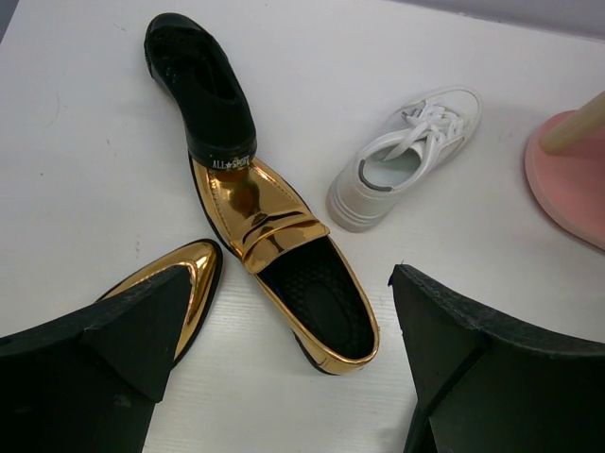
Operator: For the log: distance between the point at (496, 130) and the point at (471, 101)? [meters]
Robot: 0.074 meters
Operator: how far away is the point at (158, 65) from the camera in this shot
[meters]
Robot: 0.385 meters
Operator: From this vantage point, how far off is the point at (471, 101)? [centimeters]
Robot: 43.9 centimeters
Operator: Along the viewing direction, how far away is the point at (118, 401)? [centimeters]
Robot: 9.4 centimeters
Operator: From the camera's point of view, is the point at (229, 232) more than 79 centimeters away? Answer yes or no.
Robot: No
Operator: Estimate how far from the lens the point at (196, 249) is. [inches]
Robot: 13.7 inches
